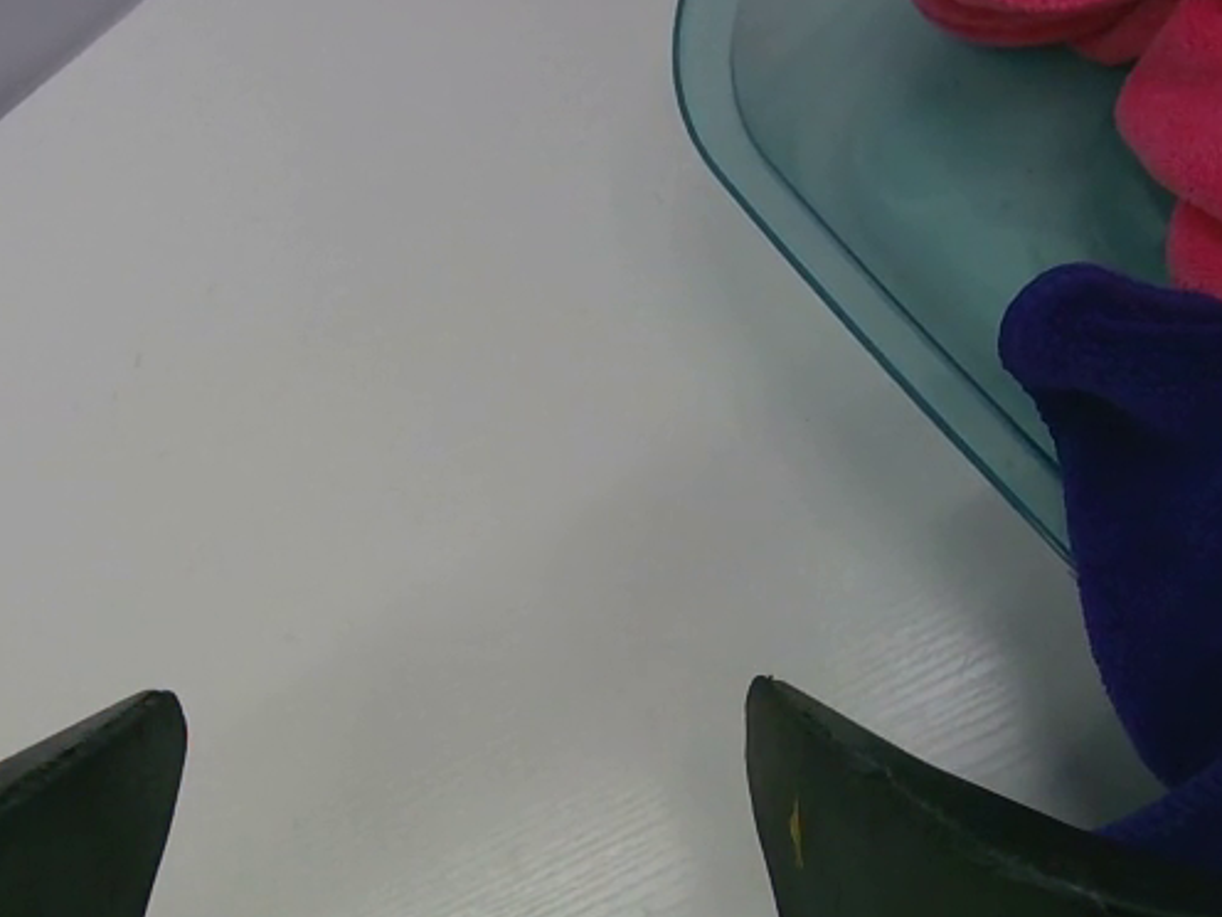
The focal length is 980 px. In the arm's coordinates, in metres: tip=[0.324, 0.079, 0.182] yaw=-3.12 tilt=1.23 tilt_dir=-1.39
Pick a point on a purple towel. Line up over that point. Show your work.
Purple towel: pixel (1149, 383)
Spot straight below the gripper: (704, 805)
Offset right in the picture ≈ 0.109 m
Offset up in the picture ≈ 0.059 m
Picture right, in the arm's axes = (cos(yaw), sin(yaw)) = (cos(-3.12), sin(-3.12)) = (-1.000, -0.022)
Picture up, in the arm's axes = (-sin(yaw), cos(yaw)) = (0.022, -1.000)
Move = offset right × picture right + offset up × picture up = 0.109 × (-1.000, -0.022) + 0.059 × (0.022, -1.000) = (-0.108, -0.061) m
Target = tip + move = (0.324, 0.079) + (-0.108, -0.061) = (0.216, 0.018) m
Length of the move = √((-0.108)² + (-0.061)²) = 0.124 m
Lined up before the move (within 0.02 m)? 0.124 ≥ 0.02, so no
